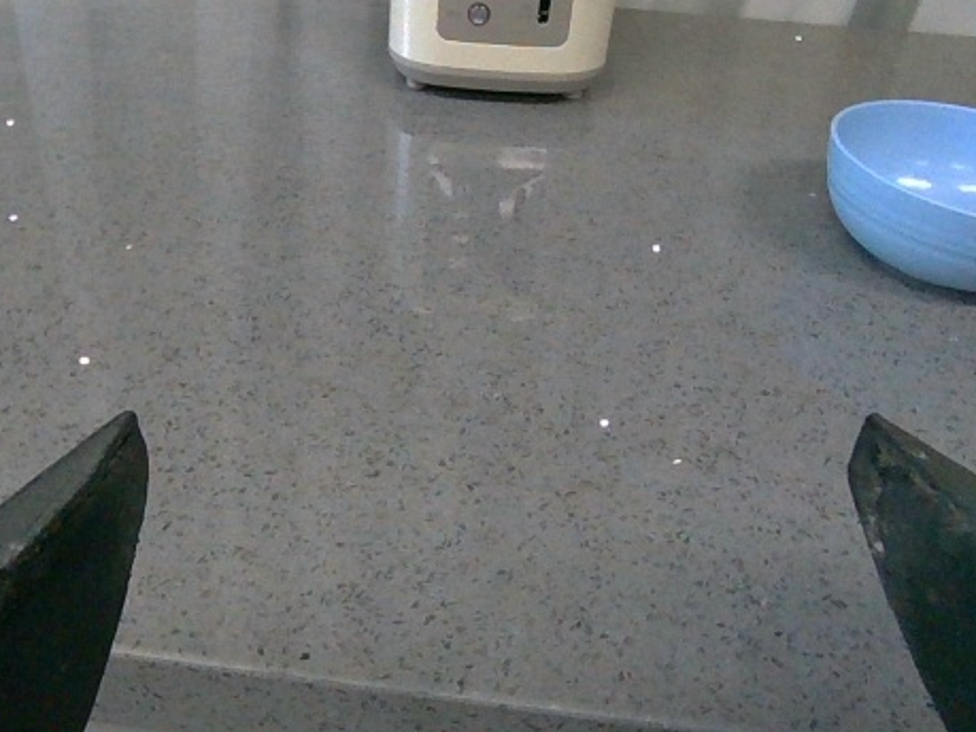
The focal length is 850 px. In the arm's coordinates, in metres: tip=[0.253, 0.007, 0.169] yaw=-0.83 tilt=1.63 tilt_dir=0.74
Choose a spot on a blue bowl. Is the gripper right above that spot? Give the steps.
Blue bowl: at (928, 211)
Spot straight below the gripper: below the image
Gap right in the image ≈ 0.215 m
Gap up in the image ≈ 0.247 m
Image right, in the arm's axes = (cos(yaw), sin(yaw)) = (cos(-0.83), sin(-0.83)) = (0.675, -0.738)
Image up, in the arm's axes = (-sin(yaw), cos(yaw)) = (0.738, 0.675)
Move = gap right · image right + gap up · image up = 0.215 · (0.675, -0.738) + 0.247 · (0.738, 0.675) = (0.327, 0.008) m
New position = tip + move = (0.253, 0.007) + (0.327, 0.008) = (0.580, 0.015) m
Distance to move = √(0.327² + 0.008²) = 0.327 m
Lined up (within 0.02 m)? 0.327 ≥ 0.02, so no
